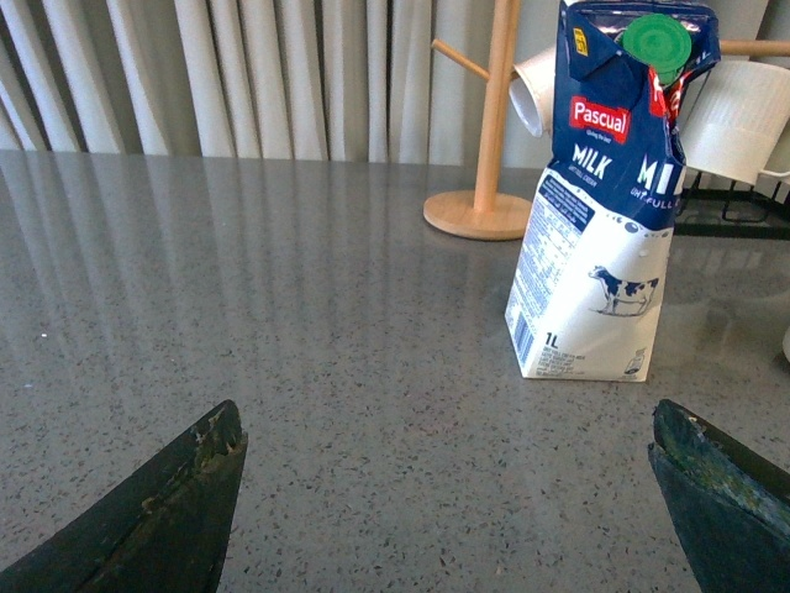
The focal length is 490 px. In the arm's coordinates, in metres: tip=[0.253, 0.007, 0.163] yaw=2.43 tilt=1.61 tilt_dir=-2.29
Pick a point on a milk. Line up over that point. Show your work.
Milk: at (605, 210)
Where the gripper would land: below the image
Offset right in the image ≈ 0.094 m
Offset up in the image ≈ 0.151 m
Image right, in the arm's axes = (cos(yaw), sin(yaw)) = (cos(2.43), sin(2.43)) = (-0.757, 0.653)
Image up, in the arm's axes = (-sin(yaw), cos(yaw)) = (-0.653, -0.757)
Move = offset right × image right + offset up × image up = 0.094 × (-0.757, 0.653) + 0.151 × (-0.653, -0.757) = (-0.170, -0.053) m
Goal = tip + move = (0.253, 0.007) + (-0.170, -0.053) = (0.083, -0.046) m
Length of the move = √((-0.170)² + (-0.053)²) = 0.178 m
Lined up already (within 0.02 m)? 0.178 ≥ 0.02, so no
